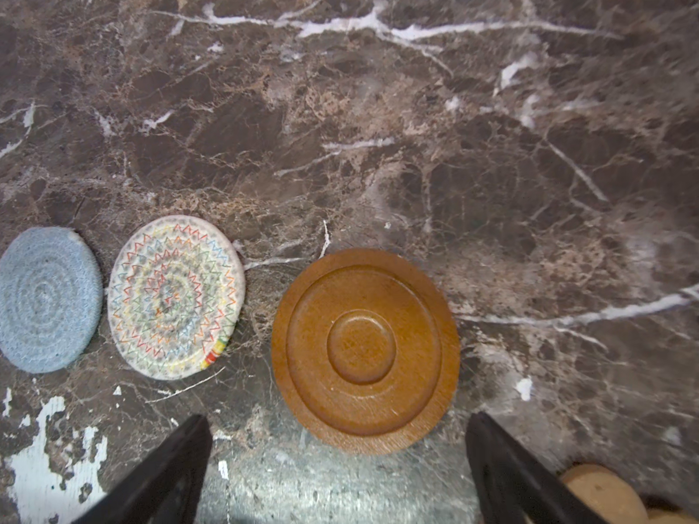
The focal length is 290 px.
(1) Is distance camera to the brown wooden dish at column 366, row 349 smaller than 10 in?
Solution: yes
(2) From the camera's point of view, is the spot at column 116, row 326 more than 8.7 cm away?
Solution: yes
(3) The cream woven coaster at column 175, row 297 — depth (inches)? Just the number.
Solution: 7.8
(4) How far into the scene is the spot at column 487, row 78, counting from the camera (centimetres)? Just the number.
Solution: 18.5
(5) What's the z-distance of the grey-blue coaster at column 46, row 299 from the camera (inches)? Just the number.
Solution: 8.4
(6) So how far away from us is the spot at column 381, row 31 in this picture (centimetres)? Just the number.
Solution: 19.9
